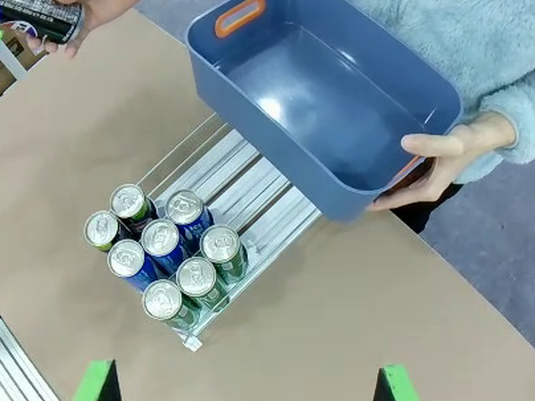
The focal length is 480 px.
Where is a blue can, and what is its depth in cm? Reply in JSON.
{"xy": [129, 262], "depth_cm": 61.7}
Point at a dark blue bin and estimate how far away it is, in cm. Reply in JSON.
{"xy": [317, 85], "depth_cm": 59.0}
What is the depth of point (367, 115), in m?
0.571
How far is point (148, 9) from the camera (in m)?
2.031
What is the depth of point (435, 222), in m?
1.686
